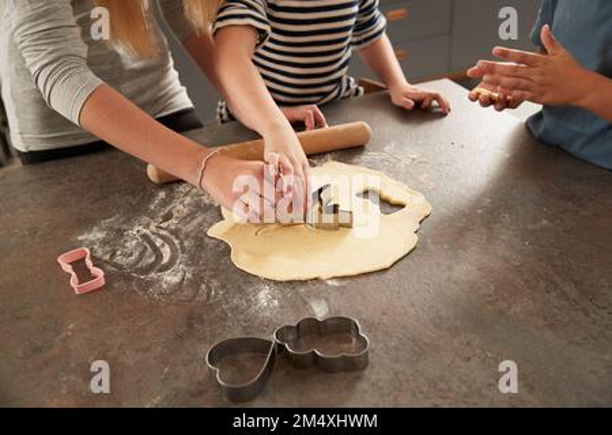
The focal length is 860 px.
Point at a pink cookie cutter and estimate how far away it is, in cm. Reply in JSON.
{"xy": [90, 267], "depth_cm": 123.1}
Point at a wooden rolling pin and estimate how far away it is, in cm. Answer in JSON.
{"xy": [305, 137], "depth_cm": 148.9}
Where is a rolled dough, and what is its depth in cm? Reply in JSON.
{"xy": [339, 244], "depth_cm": 126.6}
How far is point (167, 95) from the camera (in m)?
1.686
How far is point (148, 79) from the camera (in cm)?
163.3
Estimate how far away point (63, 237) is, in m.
1.327
